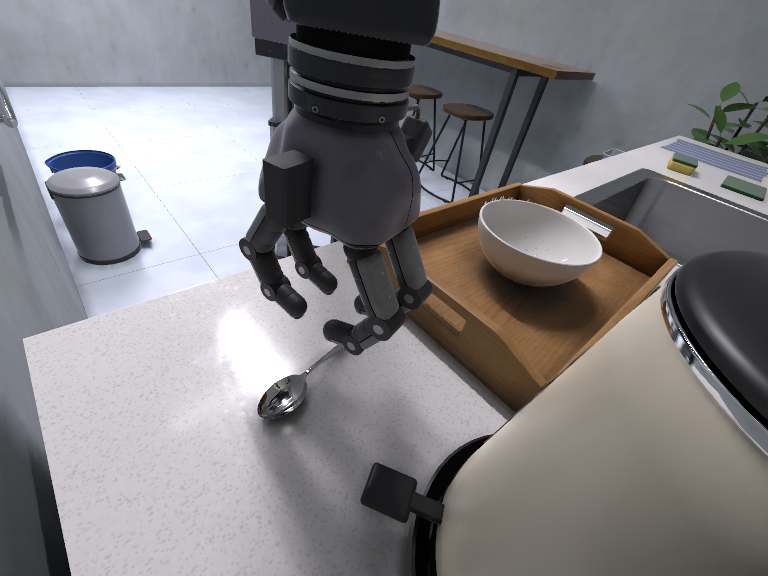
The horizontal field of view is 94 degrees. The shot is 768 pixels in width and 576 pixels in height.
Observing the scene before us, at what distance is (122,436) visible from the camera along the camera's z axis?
0.820 ft

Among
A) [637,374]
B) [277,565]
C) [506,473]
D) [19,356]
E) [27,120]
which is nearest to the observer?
[637,374]

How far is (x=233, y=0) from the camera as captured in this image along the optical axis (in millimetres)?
3785

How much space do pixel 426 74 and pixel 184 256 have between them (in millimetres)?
2567

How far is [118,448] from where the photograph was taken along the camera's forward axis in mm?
244

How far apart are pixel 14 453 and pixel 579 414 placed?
0.395 metres

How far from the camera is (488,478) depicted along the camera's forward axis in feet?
0.553

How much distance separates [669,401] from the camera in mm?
92

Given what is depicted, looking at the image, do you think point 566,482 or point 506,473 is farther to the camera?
point 506,473

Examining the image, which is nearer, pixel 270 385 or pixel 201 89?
pixel 270 385

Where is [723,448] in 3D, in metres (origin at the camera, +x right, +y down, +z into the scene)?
(0.076, 0.036, 0.079)

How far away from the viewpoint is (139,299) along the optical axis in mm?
1526

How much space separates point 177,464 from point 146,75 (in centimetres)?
473.8

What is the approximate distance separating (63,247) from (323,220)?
6.986ft

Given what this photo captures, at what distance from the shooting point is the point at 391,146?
175 millimetres

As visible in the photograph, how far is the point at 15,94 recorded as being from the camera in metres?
3.000

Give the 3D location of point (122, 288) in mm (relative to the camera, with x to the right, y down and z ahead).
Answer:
(-1146, 2, 1557)

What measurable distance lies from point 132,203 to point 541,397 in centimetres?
250.1

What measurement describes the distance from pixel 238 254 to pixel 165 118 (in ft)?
7.132

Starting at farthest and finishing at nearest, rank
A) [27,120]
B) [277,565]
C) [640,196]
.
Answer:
[27,120] > [640,196] > [277,565]

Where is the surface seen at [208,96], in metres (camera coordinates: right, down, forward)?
(-1.884, -2.056, 3.812)

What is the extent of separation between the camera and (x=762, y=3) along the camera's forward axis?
5.416 ft

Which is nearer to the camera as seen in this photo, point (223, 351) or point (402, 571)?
point (402, 571)
